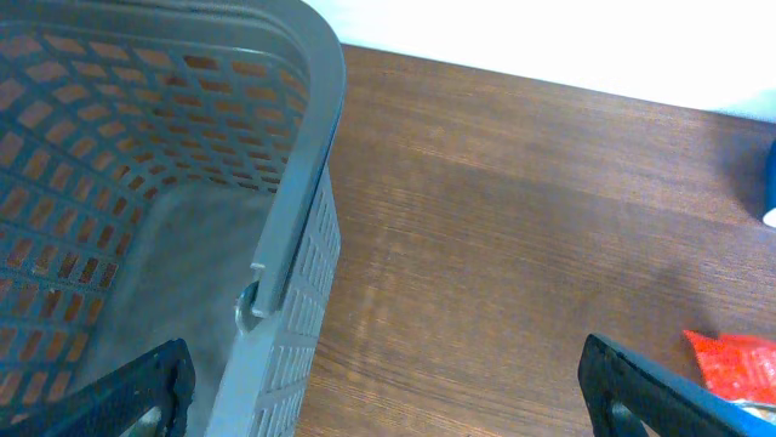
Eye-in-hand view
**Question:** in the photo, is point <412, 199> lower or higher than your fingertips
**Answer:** Point <412, 199> is higher in the photo.

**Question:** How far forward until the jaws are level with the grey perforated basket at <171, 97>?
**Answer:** 25.7 cm forward.

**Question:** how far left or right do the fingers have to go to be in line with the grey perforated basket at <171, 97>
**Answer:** That's 17.7 cm to the left.

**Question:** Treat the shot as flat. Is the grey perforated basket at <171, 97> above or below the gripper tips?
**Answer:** The grey perforated basket at <171, 97> appears above the gripper tips in the shot.

